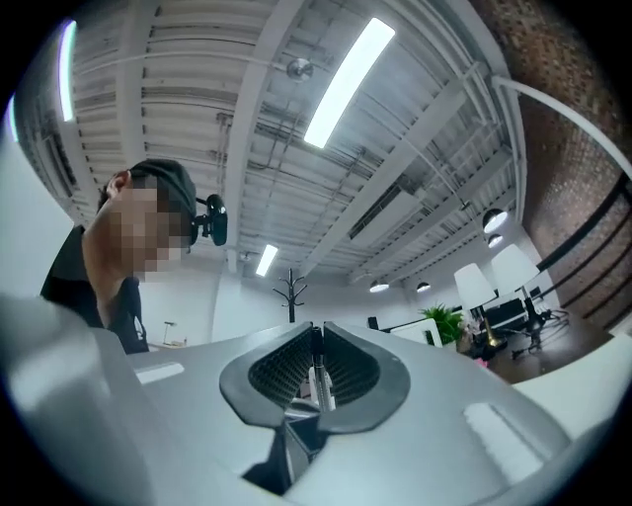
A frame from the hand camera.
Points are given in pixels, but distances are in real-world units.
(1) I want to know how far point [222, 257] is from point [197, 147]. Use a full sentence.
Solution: The distance separating point [222, 257] and point [197, 147] is roughly 2.91 m.
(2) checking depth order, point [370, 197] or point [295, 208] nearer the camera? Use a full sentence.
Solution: In this photo, of point [370, 197] and point [295, 208], the one closer to the camera is point [370, 197].
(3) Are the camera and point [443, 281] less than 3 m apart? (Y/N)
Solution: N.
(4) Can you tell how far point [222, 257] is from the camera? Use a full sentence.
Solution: Seen from the camera, point [222, 257] lies at a depth of 3.71 m.
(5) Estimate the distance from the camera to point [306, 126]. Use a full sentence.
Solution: The camera is separated from point [306, 126] by 1.53 m.
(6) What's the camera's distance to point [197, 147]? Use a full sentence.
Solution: Looking through the camera, point [197, 147] is about 1.47 m away.
